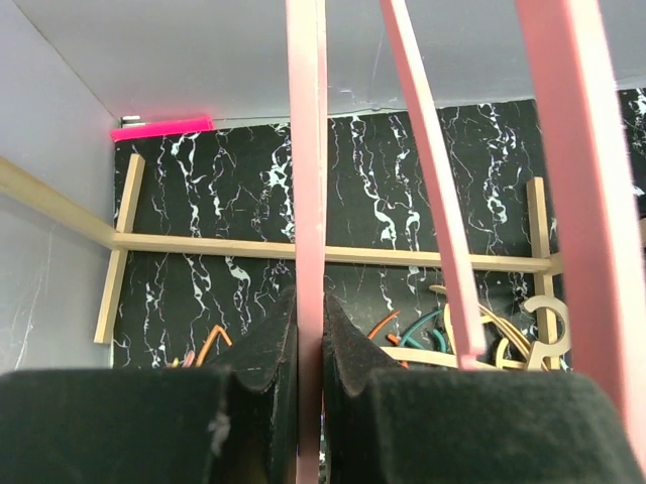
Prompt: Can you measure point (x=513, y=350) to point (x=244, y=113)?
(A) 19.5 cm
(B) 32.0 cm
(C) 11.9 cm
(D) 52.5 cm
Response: D

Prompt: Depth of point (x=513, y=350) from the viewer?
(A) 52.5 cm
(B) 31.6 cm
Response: A

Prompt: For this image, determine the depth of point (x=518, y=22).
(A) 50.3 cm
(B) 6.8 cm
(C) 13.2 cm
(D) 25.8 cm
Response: A

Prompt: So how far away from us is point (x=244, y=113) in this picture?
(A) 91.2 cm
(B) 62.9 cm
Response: B

